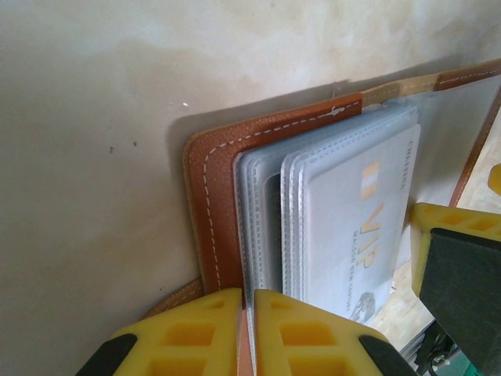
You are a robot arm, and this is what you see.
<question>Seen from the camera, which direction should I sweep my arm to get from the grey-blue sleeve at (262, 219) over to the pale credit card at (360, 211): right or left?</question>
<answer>right</answer>
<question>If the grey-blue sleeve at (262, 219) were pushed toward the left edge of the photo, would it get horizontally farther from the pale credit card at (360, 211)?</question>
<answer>yes</answer>
